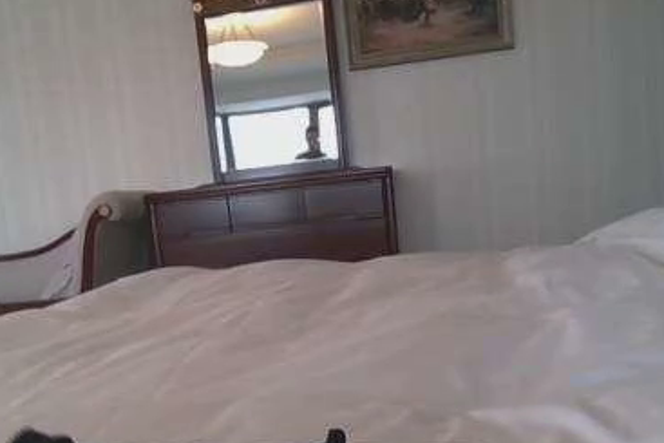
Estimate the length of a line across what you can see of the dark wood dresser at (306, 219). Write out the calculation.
Real size ≈ 114.3 cm
Edges: (152, 238), (392, 210)
Size in pixels = √((392 - 152)² + (238 - 210)²) = 242 px
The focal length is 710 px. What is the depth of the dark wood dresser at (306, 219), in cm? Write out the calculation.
Distance = focal length × real size / size in pixels = 710 × 114.3 / 242 = 335.3 cm
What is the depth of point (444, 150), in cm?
355.4
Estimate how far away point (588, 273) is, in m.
0.953
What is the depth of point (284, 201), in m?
3.246
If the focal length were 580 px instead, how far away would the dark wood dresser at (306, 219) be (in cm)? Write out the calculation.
Distance = focal length × real size / size in pixels = 580 × 114.3 / 242 = 273.9 cm
